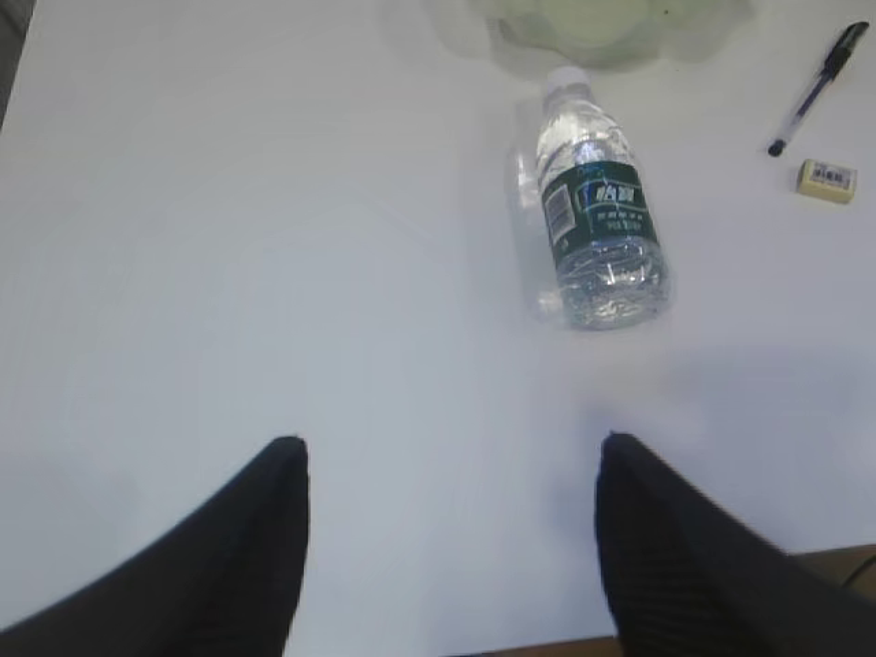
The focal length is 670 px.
lateral correction for the small eraser ... Right: 9.5 inches
the small eraser depth from viewpoint ... 17.0 inches
